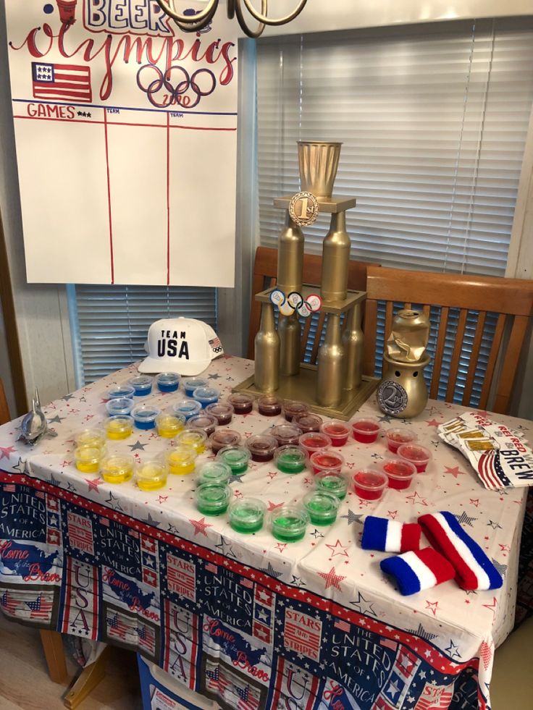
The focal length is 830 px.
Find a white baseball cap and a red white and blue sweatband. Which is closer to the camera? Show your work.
White baseball cap: at (180, 347), depth ~ 216.8 cm
Red white and blue sweatband: at (460, 551), depth ~ 150.2 cm
Depths: 150.2 < 216.8
Answer: red white and blue sweatband
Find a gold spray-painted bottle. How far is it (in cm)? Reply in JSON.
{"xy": [267, 352], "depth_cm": 200.4}
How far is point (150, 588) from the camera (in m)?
1.700
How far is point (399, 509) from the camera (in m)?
1.632
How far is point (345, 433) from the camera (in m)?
1.821
